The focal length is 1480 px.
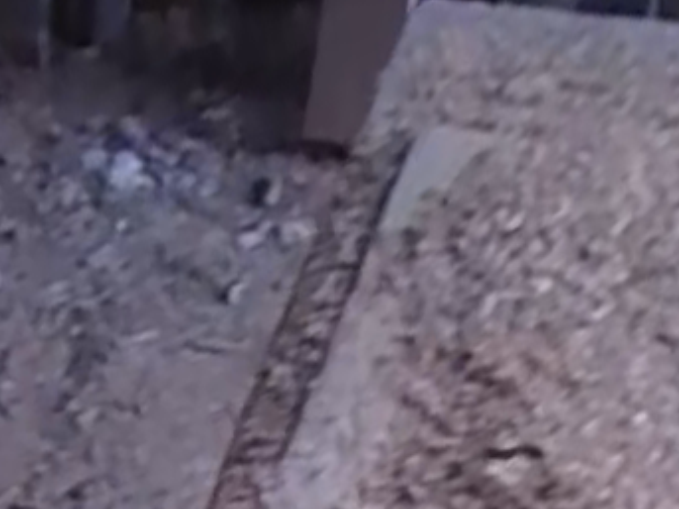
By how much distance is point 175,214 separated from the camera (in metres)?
1.75

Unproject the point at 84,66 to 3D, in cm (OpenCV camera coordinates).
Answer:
(-33.9, -24.9, 197.4)

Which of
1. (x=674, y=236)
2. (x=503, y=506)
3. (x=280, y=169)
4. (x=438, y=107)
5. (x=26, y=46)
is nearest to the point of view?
(x=503, y=506)

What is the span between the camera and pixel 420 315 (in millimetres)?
566

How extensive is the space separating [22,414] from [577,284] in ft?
3.44

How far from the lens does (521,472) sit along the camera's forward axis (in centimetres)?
49.5

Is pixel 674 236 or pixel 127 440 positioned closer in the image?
pixel 674 236

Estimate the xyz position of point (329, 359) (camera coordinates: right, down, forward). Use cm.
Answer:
(-0.4, 4.0, 55.7)

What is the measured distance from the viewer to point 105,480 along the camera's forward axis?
143.2 centimetres

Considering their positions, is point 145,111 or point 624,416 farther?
point 145,111

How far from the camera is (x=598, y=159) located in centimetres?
64.5

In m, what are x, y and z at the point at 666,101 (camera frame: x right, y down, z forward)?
(0.151, -0.070, 0.692)

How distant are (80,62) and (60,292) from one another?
1.533 feet

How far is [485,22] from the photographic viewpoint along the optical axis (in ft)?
2.50

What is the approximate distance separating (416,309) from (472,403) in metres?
0.05

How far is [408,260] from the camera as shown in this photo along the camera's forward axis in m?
0.59

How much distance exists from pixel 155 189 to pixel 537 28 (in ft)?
3.52

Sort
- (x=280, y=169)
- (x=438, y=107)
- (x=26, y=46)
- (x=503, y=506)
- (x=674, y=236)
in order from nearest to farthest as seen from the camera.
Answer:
(x=503, y=506) → (x=674, y=236) → (x=438, y=107) → (x=280, y=169) → (x=26, y=46)

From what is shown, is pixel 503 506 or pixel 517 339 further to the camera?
pixel 517 339

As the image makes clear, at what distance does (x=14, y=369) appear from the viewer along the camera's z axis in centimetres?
154.8

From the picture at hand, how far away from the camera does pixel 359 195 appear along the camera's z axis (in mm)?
646

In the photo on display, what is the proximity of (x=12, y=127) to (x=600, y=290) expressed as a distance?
5.144 feet

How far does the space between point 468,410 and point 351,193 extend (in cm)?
14.9
